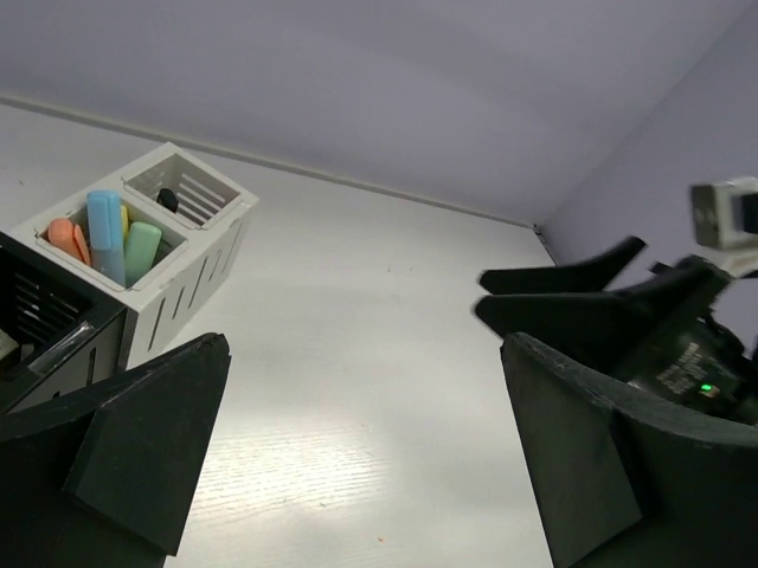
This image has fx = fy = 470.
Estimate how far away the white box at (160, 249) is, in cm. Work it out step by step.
Physical size ≈ 15.2 cm
Edges: (101, 179), (205, 301)
Size in pixels = √((205 - 101)² + (301 - 179)²) = 160 px
Distance from the camera = focal length · physical size / size in pixels = 470 · 15.2 / 160 = 44.6 cm
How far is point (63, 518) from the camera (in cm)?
7.5
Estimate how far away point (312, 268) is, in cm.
63.5
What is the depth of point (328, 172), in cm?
82.5
